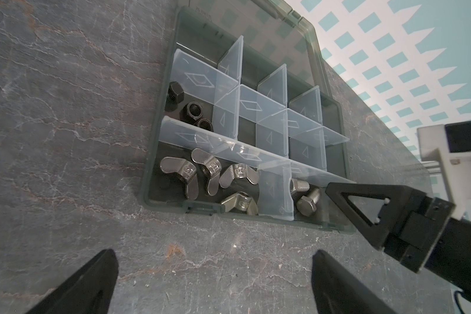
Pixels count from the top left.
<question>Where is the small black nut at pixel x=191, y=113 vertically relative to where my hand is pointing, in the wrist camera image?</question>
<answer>You need 2.1 cm up.</answer>
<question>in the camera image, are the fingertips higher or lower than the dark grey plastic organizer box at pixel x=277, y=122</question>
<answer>In the camera image, the fingertips appear lower than the dark grey plastic organizer box at pixel x=277, y=122.</answer>
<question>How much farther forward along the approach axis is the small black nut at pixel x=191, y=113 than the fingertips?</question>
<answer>Approximately 15.8 cm.</answer>
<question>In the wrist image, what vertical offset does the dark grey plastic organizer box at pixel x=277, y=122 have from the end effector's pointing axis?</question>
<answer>Estimate: 0.5 cm up.</answer>
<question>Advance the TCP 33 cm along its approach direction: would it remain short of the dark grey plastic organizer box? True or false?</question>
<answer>False.</answer>
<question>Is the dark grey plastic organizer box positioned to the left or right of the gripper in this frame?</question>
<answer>Should be right.</answer>
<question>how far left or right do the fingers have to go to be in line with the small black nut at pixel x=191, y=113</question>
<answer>Probably 2.0 cm left.</answer>
